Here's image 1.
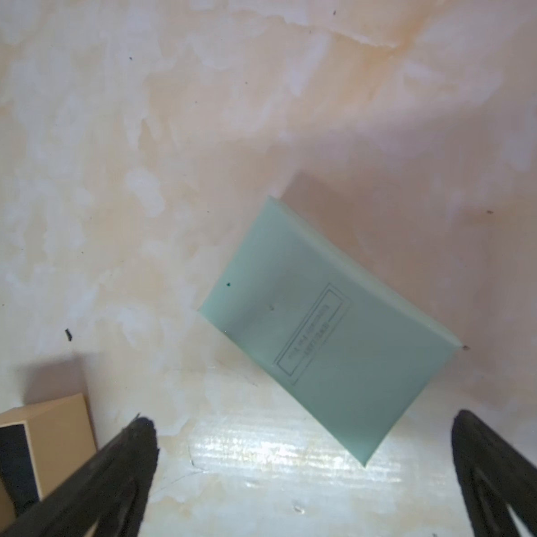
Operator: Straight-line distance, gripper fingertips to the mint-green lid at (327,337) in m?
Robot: 0.035 m
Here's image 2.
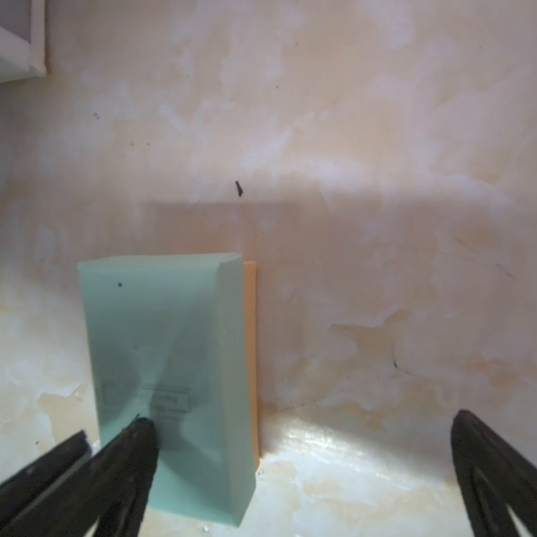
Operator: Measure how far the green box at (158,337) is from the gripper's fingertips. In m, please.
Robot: 0.053 m
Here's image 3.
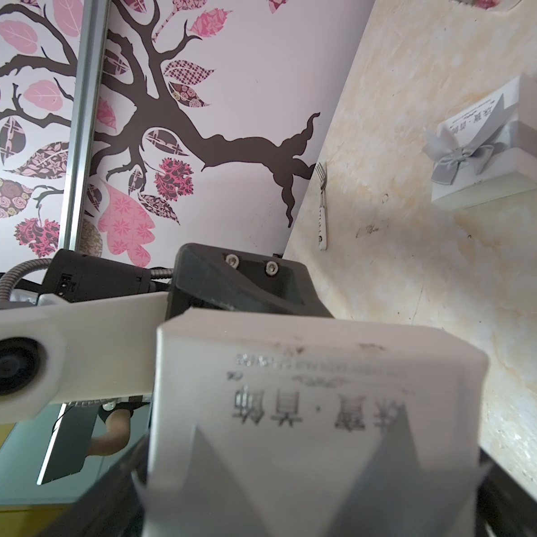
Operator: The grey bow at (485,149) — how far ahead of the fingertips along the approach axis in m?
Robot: 0.168 m
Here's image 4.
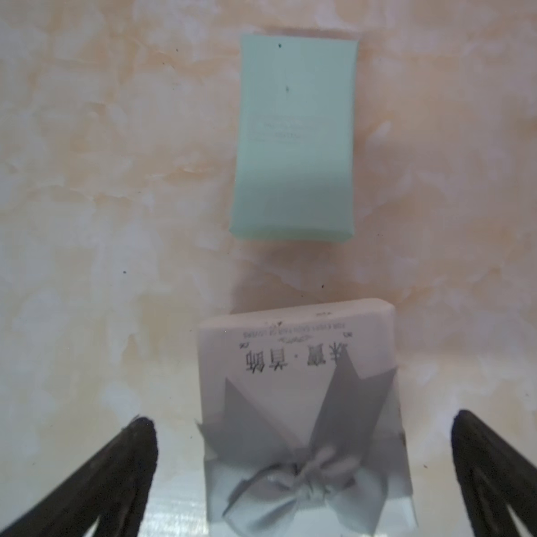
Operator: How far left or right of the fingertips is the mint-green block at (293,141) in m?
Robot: 0.005 m left
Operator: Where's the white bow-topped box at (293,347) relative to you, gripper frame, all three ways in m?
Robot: 0.004 m left, then 0.014 m up, then 0.021 m forward
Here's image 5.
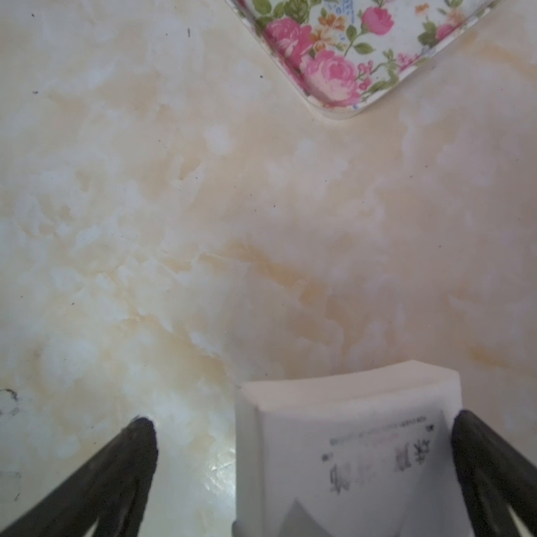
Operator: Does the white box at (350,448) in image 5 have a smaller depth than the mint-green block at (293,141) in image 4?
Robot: yes
